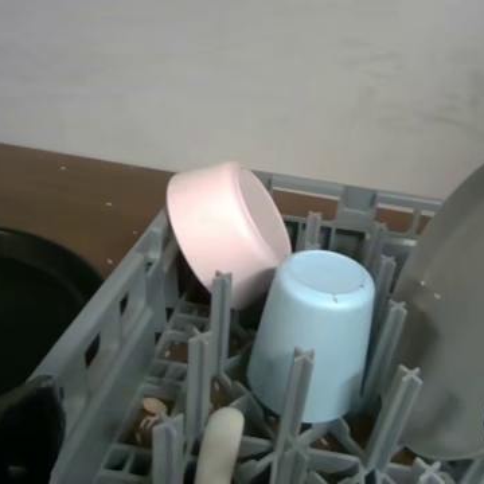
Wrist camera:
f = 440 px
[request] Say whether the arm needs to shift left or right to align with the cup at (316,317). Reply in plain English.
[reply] The side of the gripper that the cup at (316,317) is on is the right.
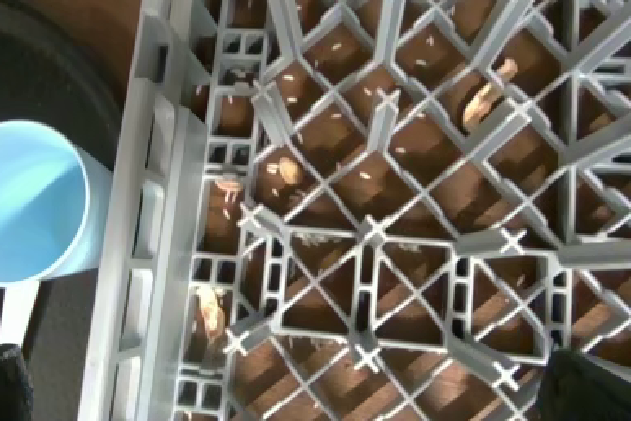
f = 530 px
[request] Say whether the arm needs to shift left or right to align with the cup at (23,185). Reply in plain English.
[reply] The side of the gripper that the cup at (23,185) is on is the left.
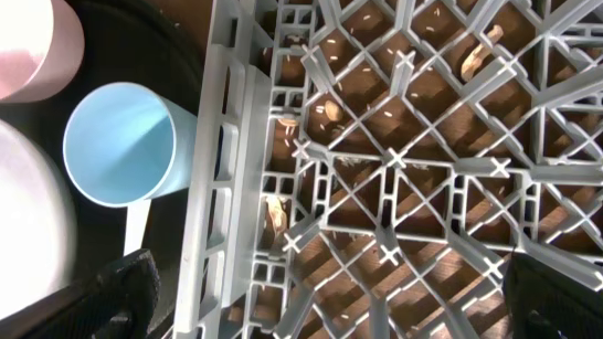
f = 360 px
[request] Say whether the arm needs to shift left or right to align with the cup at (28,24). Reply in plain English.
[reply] The side of the gripper that the cup at (28,24) is on is the left.
